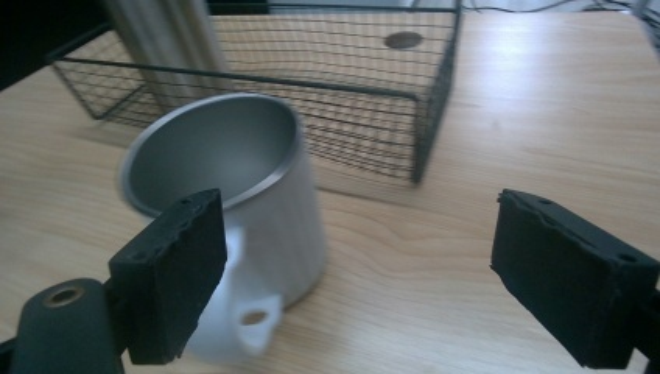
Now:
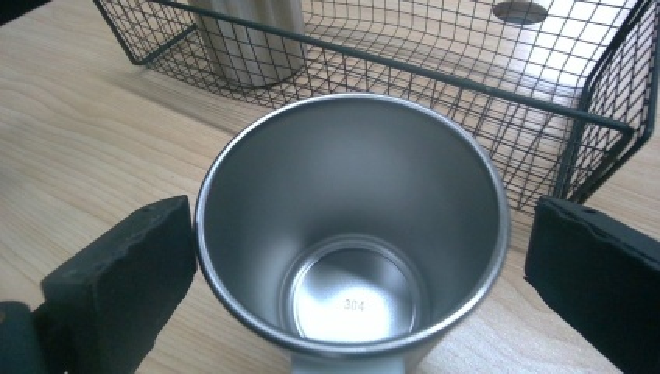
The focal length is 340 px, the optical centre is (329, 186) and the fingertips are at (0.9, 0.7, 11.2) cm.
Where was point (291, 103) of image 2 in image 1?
[185, 109]
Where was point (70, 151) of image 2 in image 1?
[40, 192]
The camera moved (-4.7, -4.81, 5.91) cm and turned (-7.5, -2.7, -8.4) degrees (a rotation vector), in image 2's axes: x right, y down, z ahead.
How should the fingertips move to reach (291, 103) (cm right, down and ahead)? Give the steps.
Match in image 1: (185, 109)
Lens distortion: small
Without the rotation = (185, 109) rotated by (7.5, 2.7, 8.4) degrees = (214, 43)
Disparity in x = 214 - 291 = -77 px
Pixels from centre = 214 - 329 = -115 px
Depth = (focal length × move right - pixels from centre × move ahead) / disparity = (340 × (-4.7) - (-115) × 5.91) / (-77) = (-1598 - (-679.65)) / (-77) = -918.35 / (-77) = 11.9 cm
Right of the camera = (x - centre x) × depth / focal length = (291 - 329) × 11.9 / 340 = -1.3 cm
Down from the camera = (y - centre y) × depth / focal length = (103 - 186) × 11.9 / 340 = -2.9 cm
From the fingertips = (right, down, depth) - fingertips = (-1.3, -2.9, 11.9) - (0.9, 0.7, 11.2) = (-2.2, -3.6, 0.7) cm
Would closing now pinch that exact spot? no
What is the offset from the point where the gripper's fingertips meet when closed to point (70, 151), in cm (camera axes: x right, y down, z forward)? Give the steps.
Match in image 1: (40, 192)
Lens distortion: small
Without the rotation = (40, 192) rotated by (7.5, 2.7, 8.4) degrees = (68, 108)
Disparity in y = 108 - 151 = -43 px
Pixels from centre = 108 - 186 = -78 px
Depth = (focal length × move down - pixels from centre × move ahead) / disparity = (340 × (-4.81) - (-78) × 5.91) / (-43) = (-1635.4 - (-460.98)) / (-43) = -1174.42 / (-43) = 27.3 cm
Right of the camera ≈ -21.0 cm
Down from the camera ≈ -2.8 cm
From the fingertips = (right, down, depth) - fingertips = (-21.0, -2.8, 27.3) - (0.9, 0.7, 11.2) = (-21.9, -3.5, 16.1) cm
Would closing now pinch that exact spot? no
